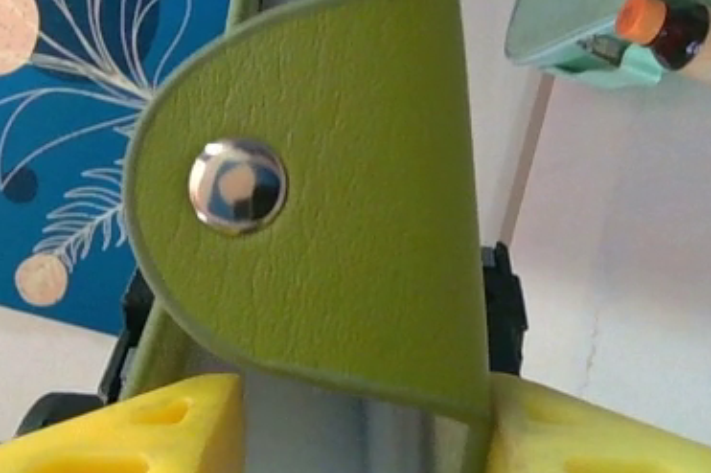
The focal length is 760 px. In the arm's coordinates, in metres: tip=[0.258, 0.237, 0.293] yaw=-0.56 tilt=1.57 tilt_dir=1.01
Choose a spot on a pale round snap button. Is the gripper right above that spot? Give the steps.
Pale round snap button: pixel (236, 184)
Spot straight below the gripper: (384, 418)
Gap right in the picture ≈ 0.028 m, ignoring height (the point only appears left of the landing spot because of the viewpoint)
Gap up in the picture ≈ -0.004 m
Picture right, in the arm's axes = (cos(yaw), sin(yaw)) = (cos(-0.56), sin(-0.56)) = (0.847, -0.531)
Picture up, in the arm's axes = (-sin(yaw), cos(yaw)) = (0.531, 0.847)
Move = gap right × picture right + gap up × picture up = 0.028 × (0.847, -0.531) + (-0.004) × (0.531, 0.847) = (0.022, -0.018) m
Target = tip + move = (0.258, 0.237) + (0.022, -0.018) = (0.280, 0.219) m
Length of the move = √(0.022² + (-0.018)²) = 0.028 m
Lined up (within 0.02 m)? 0.028 ≥ 0.02, so no
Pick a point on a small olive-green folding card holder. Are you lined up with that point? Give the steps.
Small olive-green folding card holder: pixel (351, 295)
Spot straight below the gripper: (384, 418)
Gap right in the picture ≈ 0.023 m, ignoring height (the point only appears left of the landing spot because of the viewpoint)
Gap up in the picture ≈ -0.009 m, ignoring height (the point only appears above the landing spot because of the viewpoint)
Picture right, in the arm's axes = (cos(yaw), sin(yaw)) = (cos(-0.56), sin(-0.56)) = (0.847, -0.531)
Picture up, in the arm's axes = (-sin(yaw), cos(yaw)) = (0.531, 0.847)
Move = gap right × picture right + gap up × picture up = 0.023 × (0.847, -0.531) + (-0.009) × (0.531, 0.847) = (0.015, -0.020) m
Target = tip + move = (0.258, 0.237) + (0.015, -0.020) = (0.273, 0.217) m
Length of the move = √(0.015² + (-0.020)²) = 0.025 m
Lined up (within 0.02 m)? 0.025 ≥ 0.02, so no
